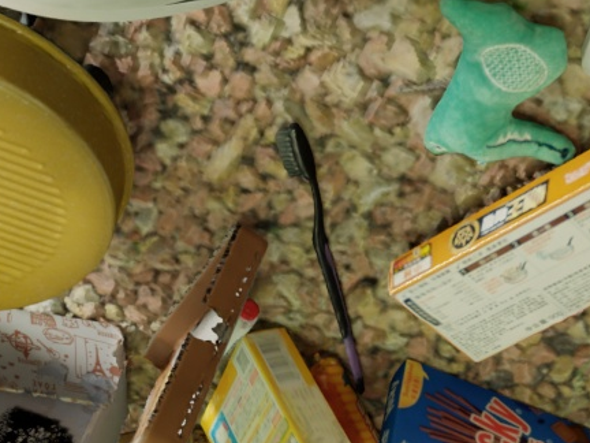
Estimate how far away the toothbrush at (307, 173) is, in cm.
68.6
